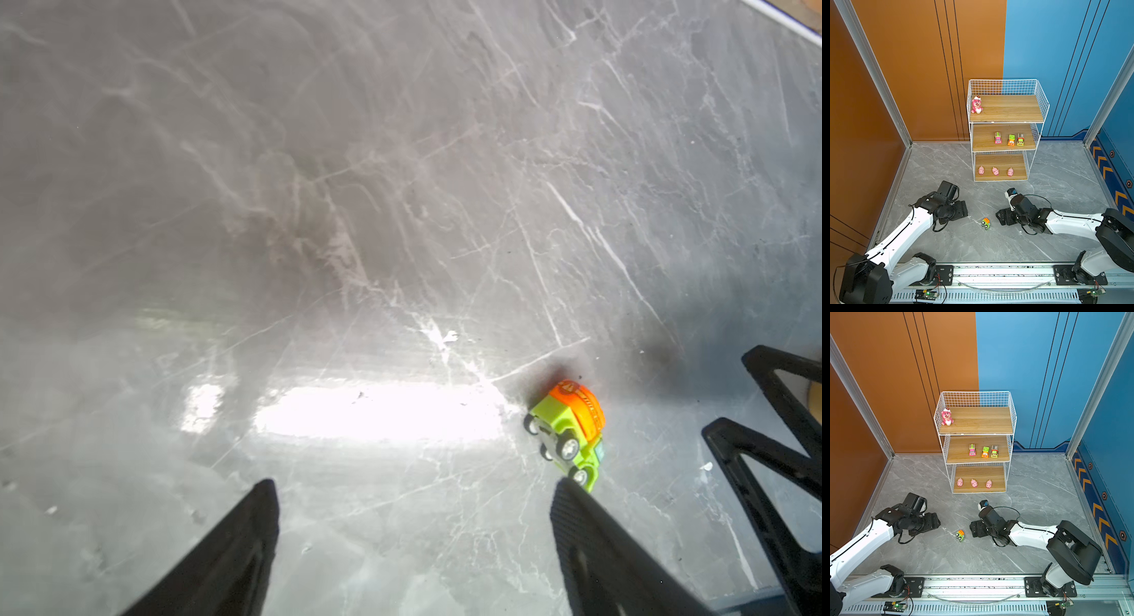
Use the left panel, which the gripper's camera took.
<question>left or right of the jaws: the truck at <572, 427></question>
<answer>Going by the photo, right.</answer>
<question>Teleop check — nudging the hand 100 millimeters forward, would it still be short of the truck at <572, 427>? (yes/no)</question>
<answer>no</answer>
